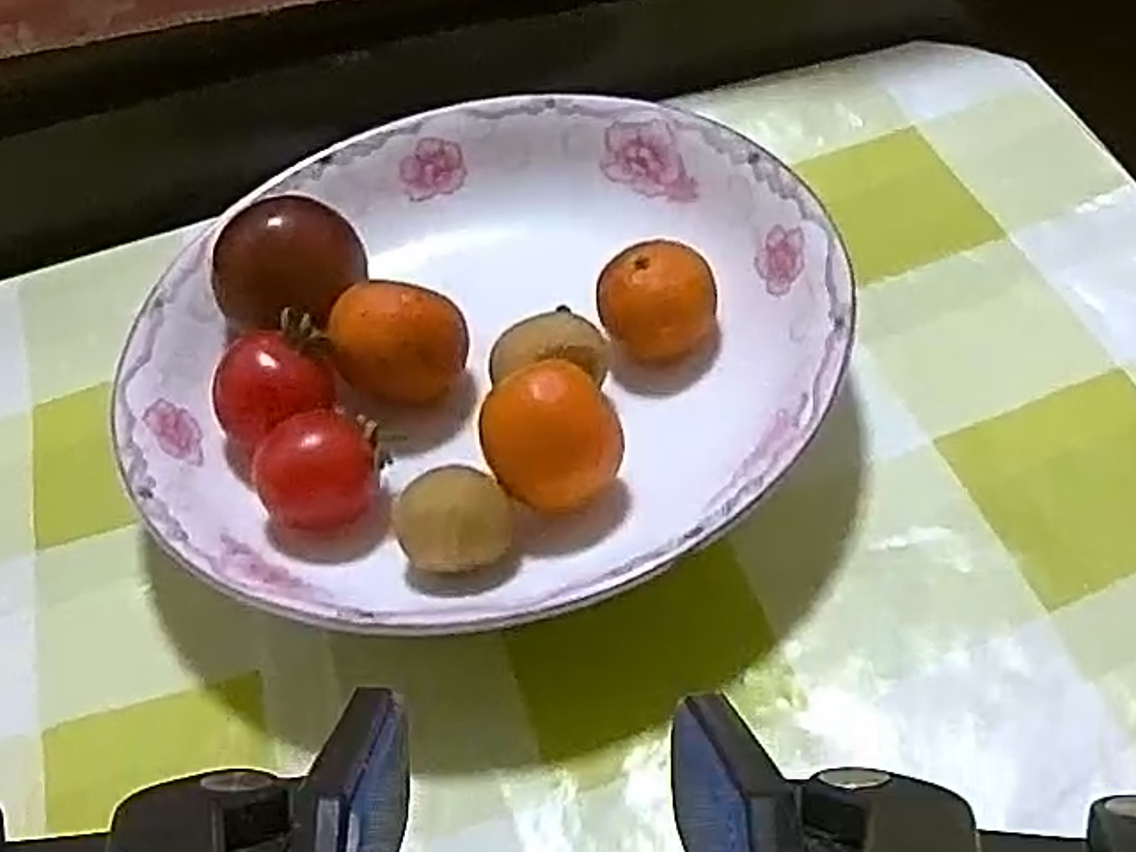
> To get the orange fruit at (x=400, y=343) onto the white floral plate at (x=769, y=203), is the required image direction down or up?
up
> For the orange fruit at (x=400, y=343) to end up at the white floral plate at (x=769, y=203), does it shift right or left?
right
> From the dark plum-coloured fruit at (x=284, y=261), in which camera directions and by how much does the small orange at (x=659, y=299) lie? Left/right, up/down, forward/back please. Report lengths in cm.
9.5 right, then 1.1 down, then 1.1 back
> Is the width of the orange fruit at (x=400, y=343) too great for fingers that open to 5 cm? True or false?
false
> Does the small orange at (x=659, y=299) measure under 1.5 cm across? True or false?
false
